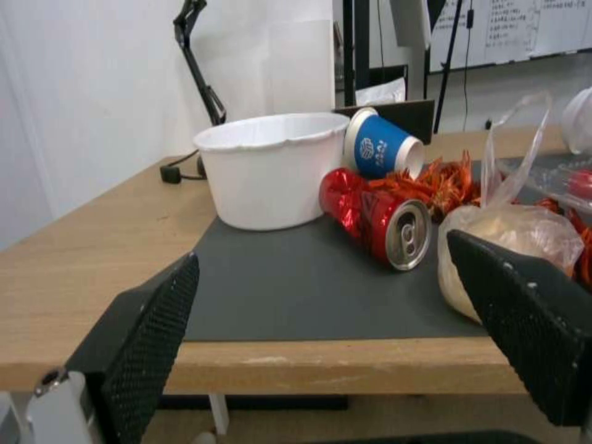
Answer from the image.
Distance to the point at (535, 86) exceeds distance to the point at (438, 311) by how much? I need it in cm. Round it.
227 cm.
Distance to the point at (479, 105) exceeds distance to the point at (40, 27) by how much? I need it in cm. Round it.
180 cm.
Distance to the point at (166, 245) exceeds distance to the point at (501, 287) by how much? I need it in cm. Round it.
31 cm.
From where this photo was taken, how far away is the point at (131, 420)? I need it in cm. Round it.
7 cm.
What's the distance between the point at (535, 86) and the point at (166, 245)? I need it in cm. Round it.
318 cm.
